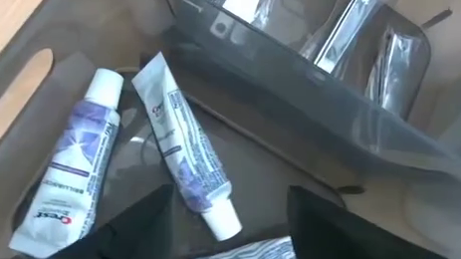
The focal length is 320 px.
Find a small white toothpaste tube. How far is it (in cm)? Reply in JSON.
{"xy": [57, 223], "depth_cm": 15.8}
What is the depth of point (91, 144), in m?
0.161
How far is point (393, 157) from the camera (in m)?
0.149
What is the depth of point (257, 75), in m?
0.147
